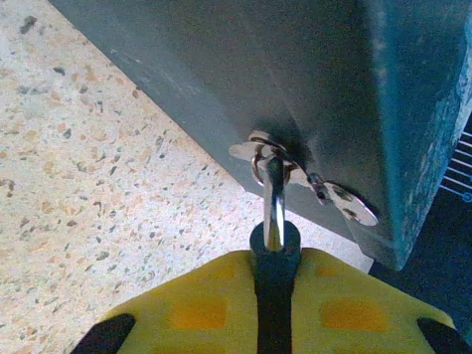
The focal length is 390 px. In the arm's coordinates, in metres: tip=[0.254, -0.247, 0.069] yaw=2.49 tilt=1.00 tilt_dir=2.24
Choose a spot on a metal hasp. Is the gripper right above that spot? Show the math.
Metal hasp: pixel (267, 150)
Going straight down, the gripper lands at: (118, 176)
Gap right in the image ≈ 0.011 m
Gap up in the image ≈ 0.026 m
Image right, in the arm's axes = (cos(yaw), sin(yaw)) = (cos(2.49), sin(2.49)) = (-0.795, 0.606)
Image up, in the arm's axes = (-sin(yaw), cos(yaw)) = (-0.606, -0.795)
Move = gap right × image right + gap up × image up = 0.011 × (-0.795, 0.606) + 0.026 × (-0.606, -0.795) = (-0.025, -0.014) m
Target = tip + move = (0.254, -0.247) + (-0.025, -0.014) = (0.229, -0.261) m
Length of the move = √((-0.025)² + (-0.014)²) = 0.029 m
Lined up (within 0.02 m)? 0.029 ≥ 0.02, so no
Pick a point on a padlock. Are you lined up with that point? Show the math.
Padlock: pixel (274, 242)
Going straight down, the gripper lands at: (118, 176)
Gap right in the image ≈ -0.003 m
Gap up in the image ≈ 0.019 m, ignoring height (the point only appears below the landing spot because of the viewpoint)
Image right, in the arm's axes = (cos(yaw), sin(yaw)) = (cos(2.49), sin(2.49)) = (-0.795, 0.606)
Image up, in the arm's axes = (-sin(yaw), cos(yaw)) = (-0.606, -0.795)
Move = gap right × image right + gap up × image up = -0.003 × (-0.795, 0.606) + 0.019 × (-0.606, -0.795) = (-0.009, -0.017) m
Target = tip + move = (0.254, -0.247) + (-0.009, -0.017) = (0.245, -0.264) m
Length of the move = √((-0.009)² + (-0.017)²) = 0.019 m
Lined up (within 0.02 m)? 0.019 < 0.02, so yes
